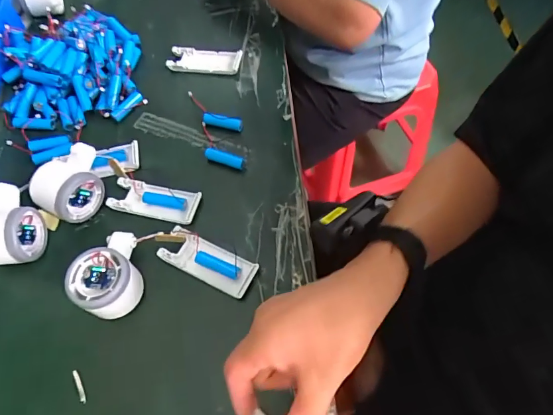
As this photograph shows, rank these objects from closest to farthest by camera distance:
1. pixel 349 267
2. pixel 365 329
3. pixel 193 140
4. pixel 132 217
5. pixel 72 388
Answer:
pixel 365 329 < pixel 349 267 < pixel 72 388 < pixel 132 217 < pixel 193 140

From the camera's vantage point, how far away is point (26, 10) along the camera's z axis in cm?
64.8

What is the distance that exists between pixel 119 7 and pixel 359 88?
18.36 inches

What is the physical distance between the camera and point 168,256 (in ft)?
1.39

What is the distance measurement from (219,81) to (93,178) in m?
0.24

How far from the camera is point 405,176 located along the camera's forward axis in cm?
120.2

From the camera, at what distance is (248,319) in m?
0.40

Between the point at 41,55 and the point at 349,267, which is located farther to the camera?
the point at 41,55

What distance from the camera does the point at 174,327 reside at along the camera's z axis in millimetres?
399

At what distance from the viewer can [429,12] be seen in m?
0.68

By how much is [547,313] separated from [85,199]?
466 mm

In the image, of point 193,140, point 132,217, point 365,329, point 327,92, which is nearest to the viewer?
point 365,329

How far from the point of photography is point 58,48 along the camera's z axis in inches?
22.00

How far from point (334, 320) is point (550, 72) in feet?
0.87

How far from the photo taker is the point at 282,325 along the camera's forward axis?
0.919 feet

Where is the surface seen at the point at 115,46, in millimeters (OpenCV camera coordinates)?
(-235, -235, 582)

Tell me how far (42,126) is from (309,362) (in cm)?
47.8

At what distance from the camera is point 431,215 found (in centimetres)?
38.4

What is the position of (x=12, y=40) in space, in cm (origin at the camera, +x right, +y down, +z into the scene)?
(-37.0, -23.4, 55.9)

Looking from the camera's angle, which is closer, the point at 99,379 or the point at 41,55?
the point at 99,379

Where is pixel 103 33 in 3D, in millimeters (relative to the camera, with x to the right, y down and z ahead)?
(-261, -262, 599)

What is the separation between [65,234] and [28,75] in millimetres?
241

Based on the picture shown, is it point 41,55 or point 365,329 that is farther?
point 41,55
